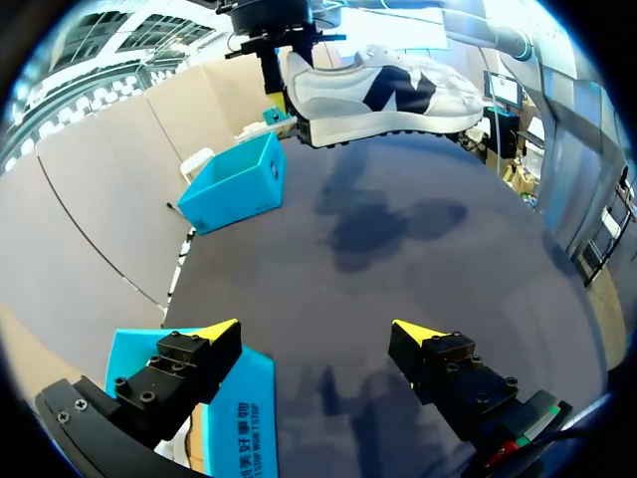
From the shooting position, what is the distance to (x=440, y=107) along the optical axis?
0.589 ft

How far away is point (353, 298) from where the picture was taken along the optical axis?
33.4 cm

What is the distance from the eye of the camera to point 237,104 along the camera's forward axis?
6.697 feet

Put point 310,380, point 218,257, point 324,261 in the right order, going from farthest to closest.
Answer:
point 218,257 → point 324,261 → point 310,380

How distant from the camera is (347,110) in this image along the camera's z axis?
197 mm

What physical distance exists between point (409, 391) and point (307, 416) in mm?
144

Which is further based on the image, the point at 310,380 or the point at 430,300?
the point at 430,300

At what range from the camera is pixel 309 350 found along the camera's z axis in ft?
0.967

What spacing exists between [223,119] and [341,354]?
9.435ft

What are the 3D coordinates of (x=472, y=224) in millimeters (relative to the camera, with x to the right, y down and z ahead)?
(322, -41, 348)

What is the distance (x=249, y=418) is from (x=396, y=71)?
0.441 metres

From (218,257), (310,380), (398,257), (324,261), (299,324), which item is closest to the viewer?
(310,380)

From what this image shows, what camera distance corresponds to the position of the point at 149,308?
3.983 feet

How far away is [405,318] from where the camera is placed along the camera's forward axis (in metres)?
0.283

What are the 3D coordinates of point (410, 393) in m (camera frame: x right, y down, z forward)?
(0.124, 0.198, 0.206)

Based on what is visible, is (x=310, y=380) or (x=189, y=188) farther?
(x=189, y=188)

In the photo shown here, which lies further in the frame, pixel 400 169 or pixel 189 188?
pixel 189 188

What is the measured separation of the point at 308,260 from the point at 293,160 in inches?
20.67

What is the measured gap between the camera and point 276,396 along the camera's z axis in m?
0.252

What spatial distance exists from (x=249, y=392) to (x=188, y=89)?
2.912m

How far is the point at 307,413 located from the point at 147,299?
5.467 ft

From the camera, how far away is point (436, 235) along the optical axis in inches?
14.27

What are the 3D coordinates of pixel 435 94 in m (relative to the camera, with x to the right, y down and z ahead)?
(0.142, -0.180, 0.174)
